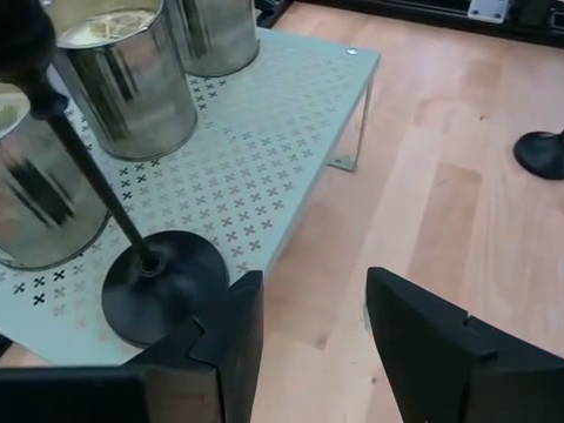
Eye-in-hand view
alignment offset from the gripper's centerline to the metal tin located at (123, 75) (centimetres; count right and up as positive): [-10, 6]
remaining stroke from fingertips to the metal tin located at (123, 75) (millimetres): 133
